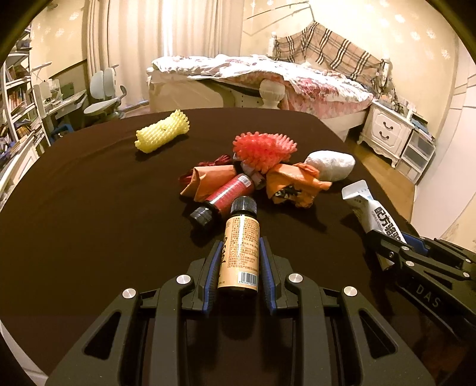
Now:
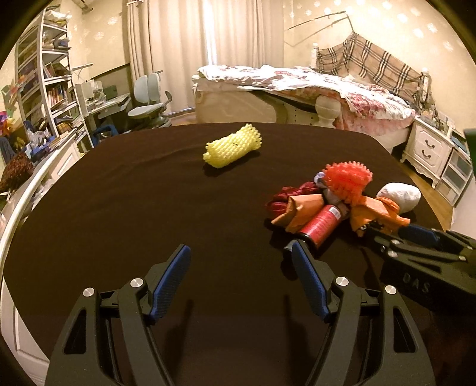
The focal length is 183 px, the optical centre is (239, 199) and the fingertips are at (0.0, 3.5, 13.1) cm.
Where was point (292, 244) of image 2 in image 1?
[196, 211]
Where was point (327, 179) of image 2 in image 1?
[238, 150]
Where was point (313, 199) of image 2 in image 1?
[221, 169]
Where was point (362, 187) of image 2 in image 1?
[276, 155]
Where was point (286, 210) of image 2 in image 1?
[191, 180]
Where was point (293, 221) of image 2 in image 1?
[198, 190]
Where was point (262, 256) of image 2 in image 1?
[173, 226]
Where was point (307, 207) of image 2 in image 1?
[213, 176]
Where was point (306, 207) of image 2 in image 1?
[211, 177]
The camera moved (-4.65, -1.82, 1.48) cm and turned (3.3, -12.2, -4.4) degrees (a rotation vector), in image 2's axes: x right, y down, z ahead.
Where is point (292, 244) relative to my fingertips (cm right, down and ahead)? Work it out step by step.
Same point in image 1: (196, 211)
Lens distortion: small
With the camera's turn undone = (196, 211) rotated by (-3.3, 12.2, 4.4) degrees = (234, 219)
Disparity in x = 234 - 292 = -58 px
Pixels from centre = 234 - 239 = -5 px
Depth = (focal length * move right - pixels from centre * move ahead) / disparity = (183 * (-4.65) - (-5) * 1.48) / (-58) = (-850.95 - (-7.4)) / (-58) = -843.55 / (-58) = 14.5 cm
Right of the camera: about 4.5 cm
Down from the camera: about 3.8 cm
Offset = (right, down, depth) - fingertips = (4.5, 3.8, 14.5) - (0.0, 3.5, 13.1) = (4.5, 0.3, 1.4) cm
Would closing now pinch that exact spot? maybe
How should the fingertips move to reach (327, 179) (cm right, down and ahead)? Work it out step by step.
Same point in image 1: (238, 150)
Lens distortion: too large to triangulate
Estimated depth: about 16.4 cm
Right of the camera: about 8.7 cm
Down from the camera: about -2.0 cm
Offset = (right, down, depth) - fingertips = (8.7, -2.0, 16.4) - (0.0, 3.5, 13.1) = (8.7, -5.5, 3.3) cm
Would closing now pinch that exact spot? no
